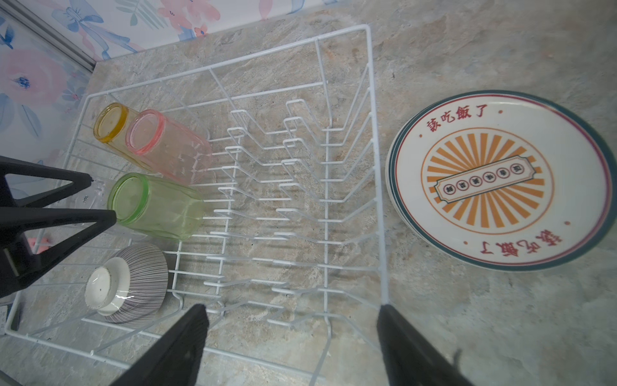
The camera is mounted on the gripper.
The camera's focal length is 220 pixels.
Lining my fingers up with the striped bowl seen at (127, 283) takes a sideways move of 21.3cm to the left.
The axial distance from the jaws to the striped bowl seen at (127, 283) is 14.4cm.
